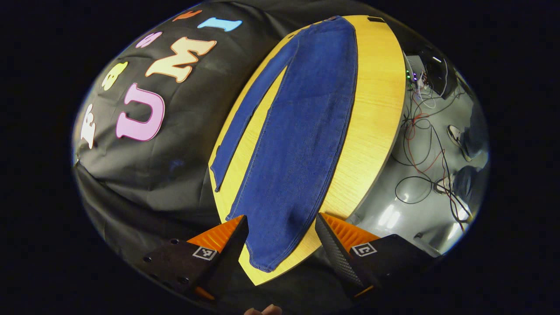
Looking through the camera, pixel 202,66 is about 487 mm away.
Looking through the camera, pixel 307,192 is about 161 mm away.
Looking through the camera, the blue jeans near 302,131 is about 202 mm away.
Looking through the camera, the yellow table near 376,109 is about 115 mm away.
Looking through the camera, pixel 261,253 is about 177 mm away.
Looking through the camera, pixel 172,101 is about 484 mm away.
